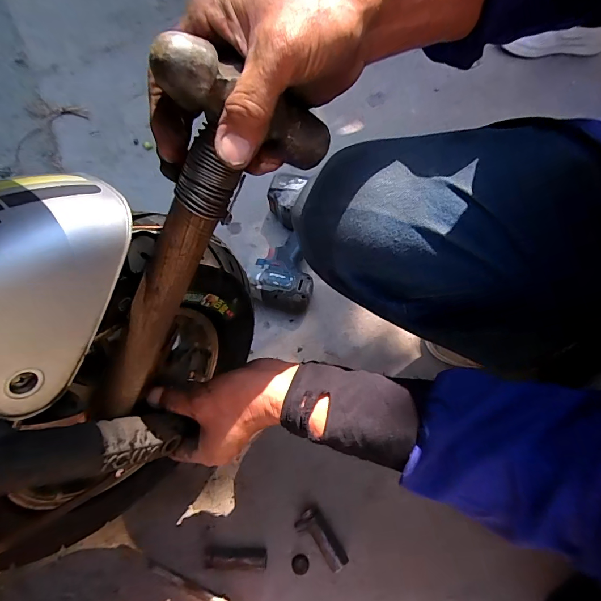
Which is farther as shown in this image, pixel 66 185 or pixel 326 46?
pixel 66 185

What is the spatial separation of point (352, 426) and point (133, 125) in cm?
82.8

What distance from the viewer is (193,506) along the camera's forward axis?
1.732 feet

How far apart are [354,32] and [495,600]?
24.39 inches

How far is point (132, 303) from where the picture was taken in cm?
27.6

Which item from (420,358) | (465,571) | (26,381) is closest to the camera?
(26,381)

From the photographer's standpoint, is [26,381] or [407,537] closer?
[26,381]

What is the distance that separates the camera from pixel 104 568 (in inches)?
19.54

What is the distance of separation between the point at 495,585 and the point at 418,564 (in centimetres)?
9.5

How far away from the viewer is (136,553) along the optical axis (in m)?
0.50

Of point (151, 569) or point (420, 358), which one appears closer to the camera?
point (151, 569)

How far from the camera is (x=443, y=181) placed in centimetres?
28.1

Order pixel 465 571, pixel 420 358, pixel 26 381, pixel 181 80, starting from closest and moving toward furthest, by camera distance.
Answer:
pixel 181 80
pixel 26 381
pixel 465 571
pixel 420 358

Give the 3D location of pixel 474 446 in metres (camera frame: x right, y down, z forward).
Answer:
(0.121, 0.102, 0.262)

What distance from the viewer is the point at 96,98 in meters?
0.86

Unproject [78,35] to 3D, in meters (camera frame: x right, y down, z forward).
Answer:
(-0.574, -0.685, 0.970)

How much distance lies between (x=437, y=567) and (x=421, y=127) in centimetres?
88.1

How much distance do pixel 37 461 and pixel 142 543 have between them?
360 mm

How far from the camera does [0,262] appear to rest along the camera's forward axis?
0.672 ft

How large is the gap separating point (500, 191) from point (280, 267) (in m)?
0.39

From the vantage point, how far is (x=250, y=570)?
1.590 ft

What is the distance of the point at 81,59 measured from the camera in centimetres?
95.4

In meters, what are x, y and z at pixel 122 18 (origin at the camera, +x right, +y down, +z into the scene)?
(-0.453, -0.715, 0.953)
